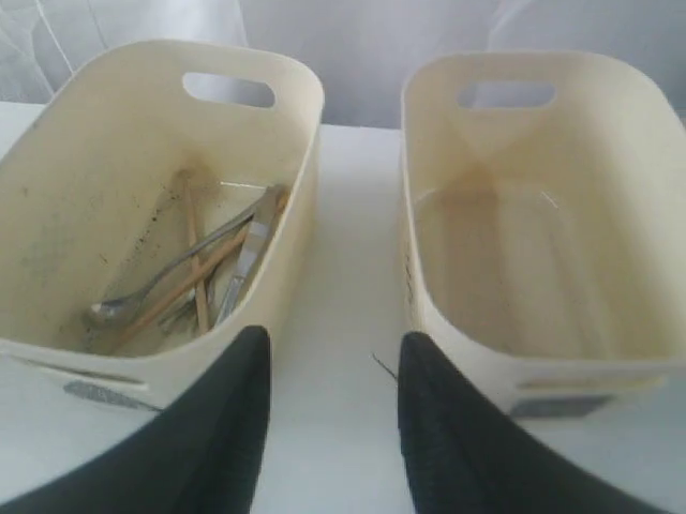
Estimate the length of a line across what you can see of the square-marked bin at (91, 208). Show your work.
Actual size ~ 25.1 cm
Edges: (136, 397), (171, 41)
Size in pixels = sqrt((171 - 136)**2 + (397 - 41)**2) = 358 px
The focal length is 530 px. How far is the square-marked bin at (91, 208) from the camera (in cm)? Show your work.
Distance from the camera = focal length * actual size / size in pixels = 530 * 25.1 / 358 = 37.2 cm
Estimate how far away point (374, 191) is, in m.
0.49
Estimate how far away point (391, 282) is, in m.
0.43
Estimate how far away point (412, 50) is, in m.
0.52
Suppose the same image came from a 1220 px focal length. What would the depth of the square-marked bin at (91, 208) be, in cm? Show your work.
Distance from the camera = focal length * actual size / size in pixels = 1220 * 25.1 / 358 = 85.5 cm
